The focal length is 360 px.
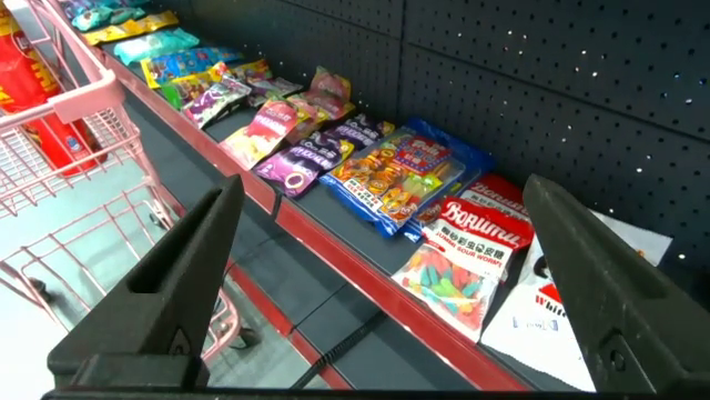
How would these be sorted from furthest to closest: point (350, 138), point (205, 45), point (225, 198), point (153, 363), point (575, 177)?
point (205, 45)
point (350, 138)
point (575, 177)
point (225, 198)
point (153, 363)

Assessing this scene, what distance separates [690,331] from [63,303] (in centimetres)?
128.1

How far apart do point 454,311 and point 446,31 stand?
408mm

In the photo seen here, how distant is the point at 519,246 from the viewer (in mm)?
445

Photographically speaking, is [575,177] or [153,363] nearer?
[153,363]

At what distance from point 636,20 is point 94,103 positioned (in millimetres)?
607

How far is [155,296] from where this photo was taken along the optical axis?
0.249ft

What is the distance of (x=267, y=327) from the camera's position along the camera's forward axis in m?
0.942

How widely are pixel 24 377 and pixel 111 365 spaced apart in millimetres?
1172

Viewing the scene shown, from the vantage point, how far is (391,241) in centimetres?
51.3

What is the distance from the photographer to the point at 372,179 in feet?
1.828

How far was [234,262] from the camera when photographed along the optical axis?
3.266 feet

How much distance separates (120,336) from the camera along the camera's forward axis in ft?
0.221

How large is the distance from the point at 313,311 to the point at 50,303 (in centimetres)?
73.6

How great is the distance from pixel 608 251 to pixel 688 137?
0.459m

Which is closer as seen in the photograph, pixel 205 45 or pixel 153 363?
pixel 153 363

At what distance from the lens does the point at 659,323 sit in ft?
0.231

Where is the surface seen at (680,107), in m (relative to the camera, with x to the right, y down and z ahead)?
(0.360, -0.105, 0.404)

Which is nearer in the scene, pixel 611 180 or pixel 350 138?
pixel 611 180

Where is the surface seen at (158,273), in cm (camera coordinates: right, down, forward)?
(-4.5, 1.7, 8.4)

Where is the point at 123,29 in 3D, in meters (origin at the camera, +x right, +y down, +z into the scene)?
(-0.705, -0.524, 1.104)

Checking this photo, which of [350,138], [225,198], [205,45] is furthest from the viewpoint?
[205,45]

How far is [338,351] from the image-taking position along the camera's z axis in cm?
80.7
